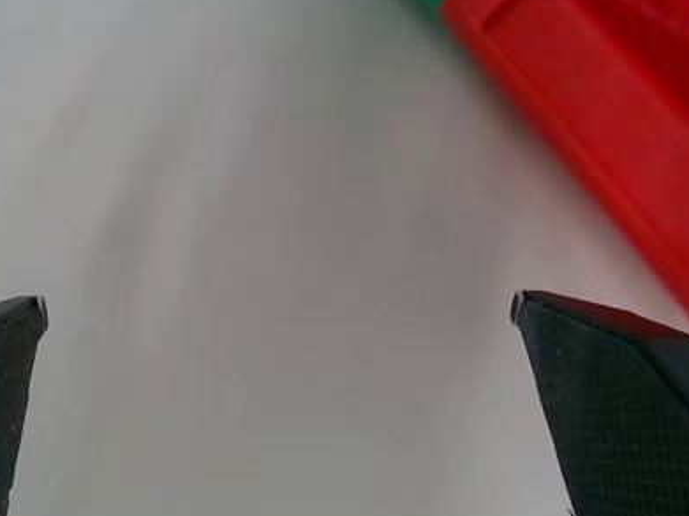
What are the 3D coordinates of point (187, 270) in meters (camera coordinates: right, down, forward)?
(-0.044, 0.003, 0.193)

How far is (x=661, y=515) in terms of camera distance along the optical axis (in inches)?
2.89

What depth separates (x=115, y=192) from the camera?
7.97 inches

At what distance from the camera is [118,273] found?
0.189 meters

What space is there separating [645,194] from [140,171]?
14.0cm

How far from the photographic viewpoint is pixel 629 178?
0.622ft

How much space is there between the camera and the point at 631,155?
0.189m

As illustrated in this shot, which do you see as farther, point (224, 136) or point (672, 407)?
point (224, 136)

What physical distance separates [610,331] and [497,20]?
142 mm

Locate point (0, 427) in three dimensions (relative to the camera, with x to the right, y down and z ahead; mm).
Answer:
(-42, 21, 80)

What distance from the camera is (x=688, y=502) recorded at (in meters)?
0.070

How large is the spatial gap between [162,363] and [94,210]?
54 millimetres

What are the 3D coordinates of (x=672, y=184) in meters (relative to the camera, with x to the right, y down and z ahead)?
(0.081, -0.018, 0.184)

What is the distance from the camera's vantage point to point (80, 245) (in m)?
0.192

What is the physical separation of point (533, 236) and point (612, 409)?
5.22 inches

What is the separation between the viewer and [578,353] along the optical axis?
0.090m

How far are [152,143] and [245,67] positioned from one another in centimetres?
4.3

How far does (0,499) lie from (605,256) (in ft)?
0.581

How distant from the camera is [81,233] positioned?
194 millimetres
